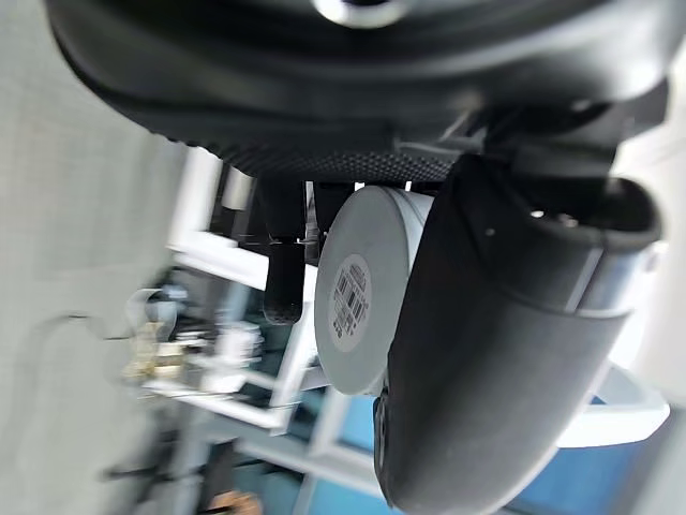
Point (581, 441) lies at roughly 8.7 cm from the camera.
How much farther point (39, 274) is than point (328, 246) from the camera: 80.4 cm.
Comparing how far point (325, 307) and point (413, 290) are from the camera, the farther is point (325, 307).
